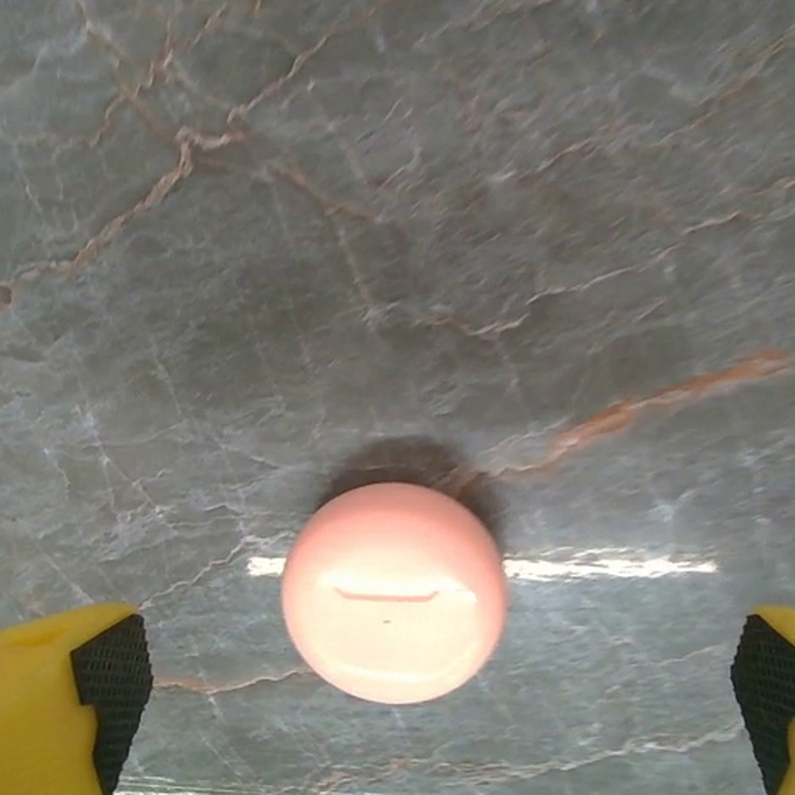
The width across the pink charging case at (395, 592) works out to 4.8 cm.
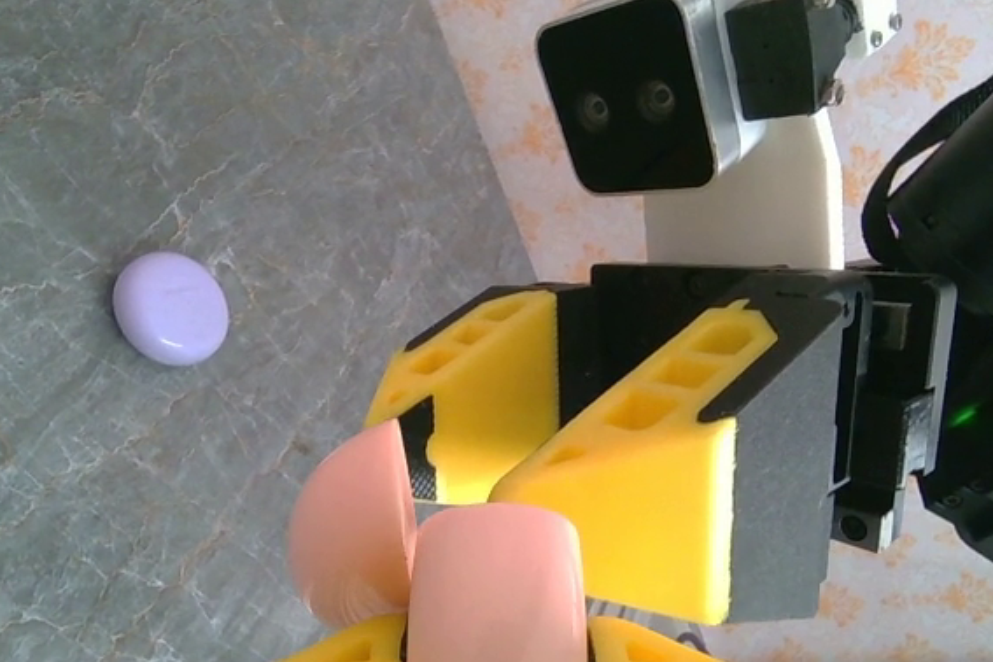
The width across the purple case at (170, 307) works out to 4.7 cm.
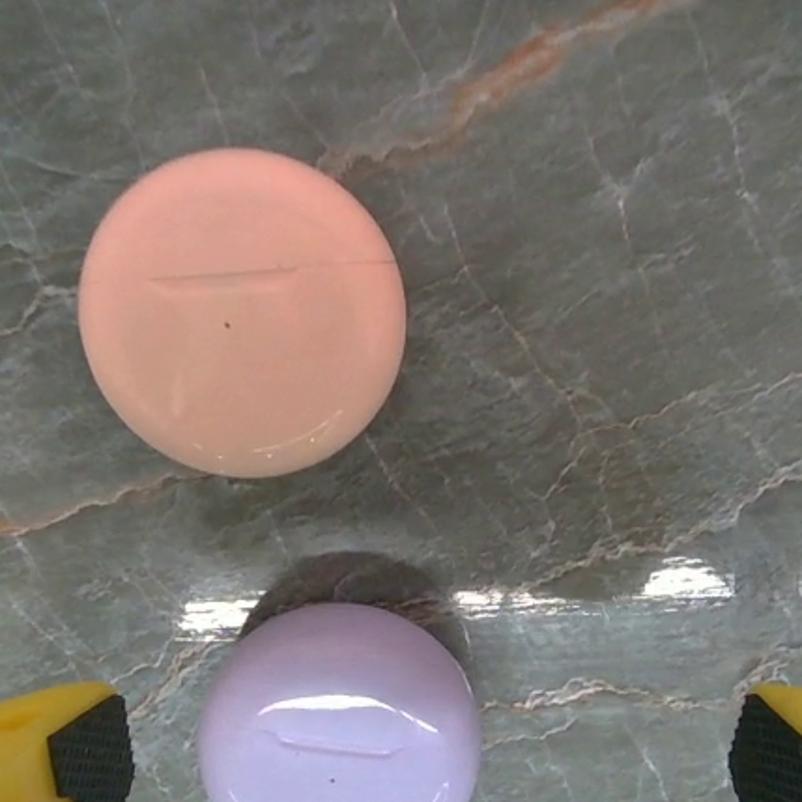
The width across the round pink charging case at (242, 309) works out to 4.9 cm.
